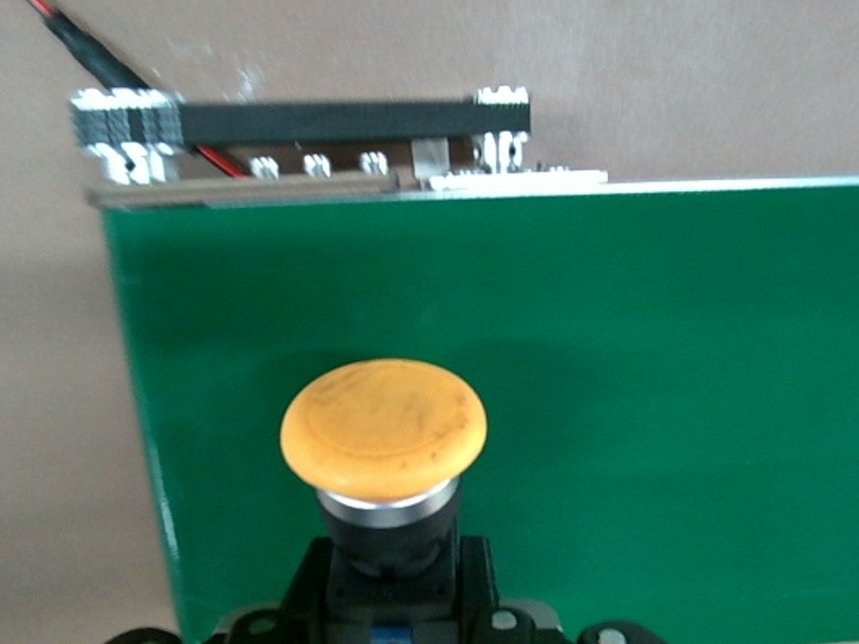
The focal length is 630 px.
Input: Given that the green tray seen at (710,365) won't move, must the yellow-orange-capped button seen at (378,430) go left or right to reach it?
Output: Right.
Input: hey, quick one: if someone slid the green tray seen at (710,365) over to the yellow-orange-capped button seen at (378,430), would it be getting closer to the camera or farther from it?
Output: Closer.
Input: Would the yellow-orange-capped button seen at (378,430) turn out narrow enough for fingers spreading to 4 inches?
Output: Yes.
